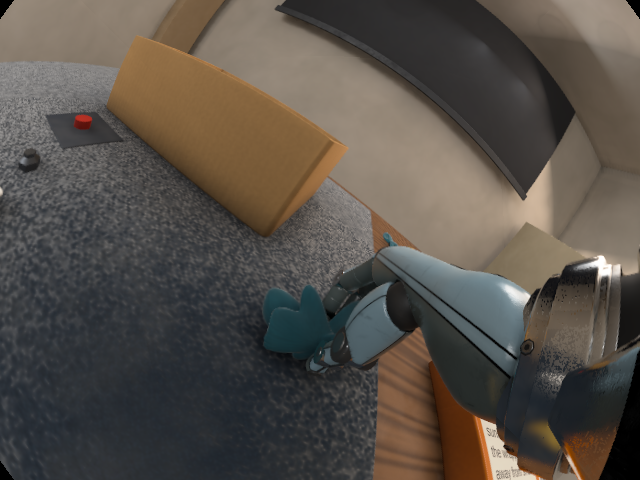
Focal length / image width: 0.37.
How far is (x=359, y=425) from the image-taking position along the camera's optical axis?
0.146 m

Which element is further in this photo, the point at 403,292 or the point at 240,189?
the point at 240,189

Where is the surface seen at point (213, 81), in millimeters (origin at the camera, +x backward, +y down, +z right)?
(-212, -187, -126)

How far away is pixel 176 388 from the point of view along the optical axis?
97 millimetres

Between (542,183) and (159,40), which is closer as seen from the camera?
(159,40)

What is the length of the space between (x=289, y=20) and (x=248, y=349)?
1.864 meters

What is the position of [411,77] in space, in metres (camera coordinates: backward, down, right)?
(-1.048, -0.932, 0.525)

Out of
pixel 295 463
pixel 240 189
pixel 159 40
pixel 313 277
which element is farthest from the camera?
pixel 159 40

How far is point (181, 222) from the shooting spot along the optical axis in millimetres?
204

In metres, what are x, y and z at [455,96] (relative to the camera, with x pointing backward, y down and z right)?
(-1.052, -0.857, 0.809)

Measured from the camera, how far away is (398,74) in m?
1.069

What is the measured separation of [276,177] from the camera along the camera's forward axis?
0.245m

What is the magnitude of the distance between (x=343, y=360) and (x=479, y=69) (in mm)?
1703

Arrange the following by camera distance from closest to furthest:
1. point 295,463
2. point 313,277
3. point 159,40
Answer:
point 295,463, point 313,277, point 159,40

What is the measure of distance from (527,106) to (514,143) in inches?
12.25

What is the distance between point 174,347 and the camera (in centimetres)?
11.6

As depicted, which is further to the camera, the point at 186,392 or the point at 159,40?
the point at 159,40

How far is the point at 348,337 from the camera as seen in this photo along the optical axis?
117 mm

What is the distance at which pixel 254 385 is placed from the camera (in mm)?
132

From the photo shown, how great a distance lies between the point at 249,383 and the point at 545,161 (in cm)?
194.8

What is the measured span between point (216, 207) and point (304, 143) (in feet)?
0.426

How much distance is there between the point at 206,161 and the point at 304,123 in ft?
0.420

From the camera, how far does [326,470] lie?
10.1 cm
